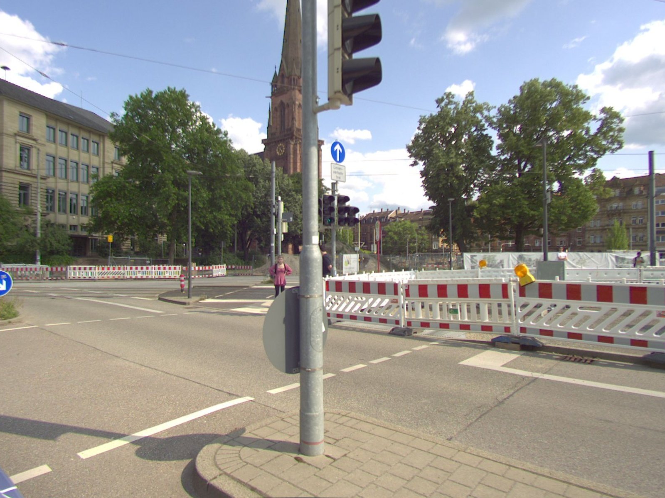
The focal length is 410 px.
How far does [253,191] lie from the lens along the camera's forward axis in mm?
49585

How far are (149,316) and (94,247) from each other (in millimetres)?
55730

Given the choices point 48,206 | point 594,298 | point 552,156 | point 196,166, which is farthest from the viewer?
point 48,206

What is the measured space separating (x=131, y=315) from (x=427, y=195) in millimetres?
40128

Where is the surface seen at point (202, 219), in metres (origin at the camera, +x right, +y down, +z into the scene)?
(-14.74, -3.20, 45.84)

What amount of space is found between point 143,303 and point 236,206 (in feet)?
108

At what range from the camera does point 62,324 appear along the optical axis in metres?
9.62

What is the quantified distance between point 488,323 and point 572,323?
1872 mm

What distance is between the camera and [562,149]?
50603 millimetres

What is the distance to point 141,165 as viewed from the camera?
4462cm

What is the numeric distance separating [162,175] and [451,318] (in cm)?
4568

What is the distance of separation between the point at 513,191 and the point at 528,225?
590 centimetres

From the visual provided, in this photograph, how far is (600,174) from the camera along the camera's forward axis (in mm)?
47643

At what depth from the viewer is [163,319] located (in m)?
10.9

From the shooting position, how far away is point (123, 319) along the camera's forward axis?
10869 mm

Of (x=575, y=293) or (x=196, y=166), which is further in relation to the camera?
(x=196, y=166)

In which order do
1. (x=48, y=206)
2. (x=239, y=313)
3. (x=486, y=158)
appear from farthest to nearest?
1. (x=48, y=206)
2. (x=486, y=158)
3. (x=239, y=313)

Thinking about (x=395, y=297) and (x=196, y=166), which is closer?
(x=395, y=297)

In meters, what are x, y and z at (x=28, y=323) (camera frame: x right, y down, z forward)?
(-7.45, 1.77, 9.67)

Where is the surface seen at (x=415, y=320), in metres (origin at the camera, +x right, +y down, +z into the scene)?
(2.24, 1.90, 11.54)

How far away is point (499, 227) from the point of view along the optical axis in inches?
1924

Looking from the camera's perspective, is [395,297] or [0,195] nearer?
[395,297]

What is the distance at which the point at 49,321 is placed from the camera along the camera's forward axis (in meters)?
9.99
